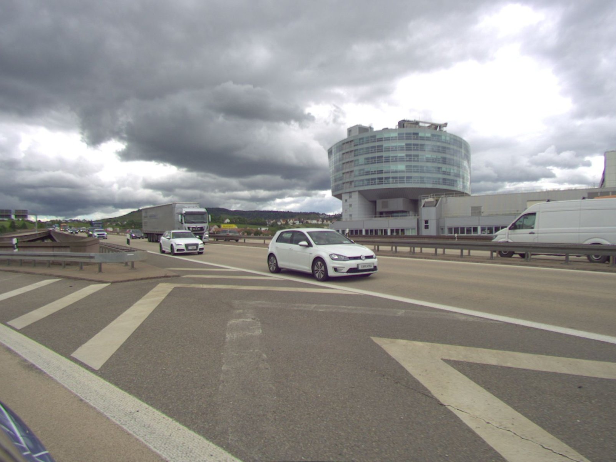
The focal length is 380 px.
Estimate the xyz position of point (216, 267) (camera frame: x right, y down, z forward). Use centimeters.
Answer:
(-398, 156, 1687)

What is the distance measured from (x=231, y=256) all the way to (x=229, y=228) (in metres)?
51.6

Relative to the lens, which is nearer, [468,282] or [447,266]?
[468,282]

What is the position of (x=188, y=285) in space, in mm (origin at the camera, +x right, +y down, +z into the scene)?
(-3522, 1542, 11360)

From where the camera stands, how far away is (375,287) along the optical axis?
381 inches

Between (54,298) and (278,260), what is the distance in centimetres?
598

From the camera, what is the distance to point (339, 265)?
1127 cm

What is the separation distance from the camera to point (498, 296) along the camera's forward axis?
7988 mm

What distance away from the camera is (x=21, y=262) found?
16.2 m

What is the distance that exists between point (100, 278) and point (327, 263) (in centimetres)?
805

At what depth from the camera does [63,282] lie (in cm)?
1286

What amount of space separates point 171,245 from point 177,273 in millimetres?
8935

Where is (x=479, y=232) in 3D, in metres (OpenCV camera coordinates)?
(31.56, 0.27, 70.34)

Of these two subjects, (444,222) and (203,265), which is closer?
(203,265)

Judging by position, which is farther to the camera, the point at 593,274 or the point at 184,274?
the point at 184,274

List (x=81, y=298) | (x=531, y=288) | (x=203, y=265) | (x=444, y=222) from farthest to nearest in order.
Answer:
(x=444, y=222) > (x=203, y=265) > (x=81, y=298) > (x=531, y=288)

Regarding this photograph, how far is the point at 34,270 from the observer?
1641 cm

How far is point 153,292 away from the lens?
33.4 ft

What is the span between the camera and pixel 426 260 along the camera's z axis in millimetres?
16526

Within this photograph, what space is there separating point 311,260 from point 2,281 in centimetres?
1183

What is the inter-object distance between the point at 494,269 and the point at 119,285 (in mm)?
11950

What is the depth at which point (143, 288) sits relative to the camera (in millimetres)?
10945

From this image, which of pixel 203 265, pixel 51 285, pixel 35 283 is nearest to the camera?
pixel 51 285
